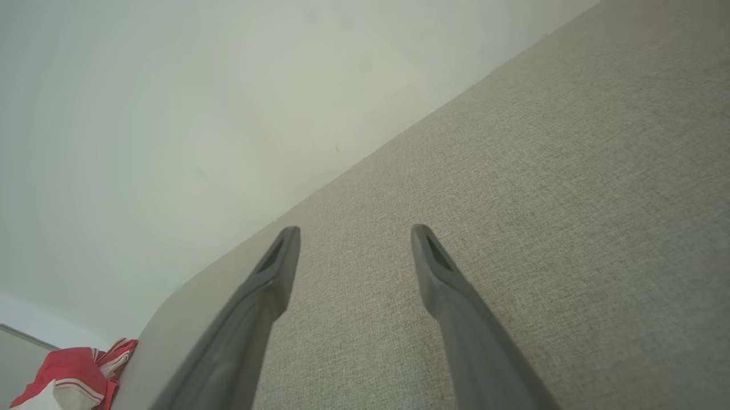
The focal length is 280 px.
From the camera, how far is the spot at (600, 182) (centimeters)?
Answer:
It's roughly 17.2 centimeters from the lens.
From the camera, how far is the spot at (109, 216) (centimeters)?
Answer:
Around 67.0 centimeters.
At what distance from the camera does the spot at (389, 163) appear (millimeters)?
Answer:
Roughly 363 millimeters from the viewpoint.
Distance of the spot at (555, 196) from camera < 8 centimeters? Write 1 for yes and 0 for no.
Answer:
0
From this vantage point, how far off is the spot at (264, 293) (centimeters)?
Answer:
Depth: 8.1 centimeters.
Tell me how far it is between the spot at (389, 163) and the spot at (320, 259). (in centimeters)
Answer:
Estimated: 15.4 centimeters.
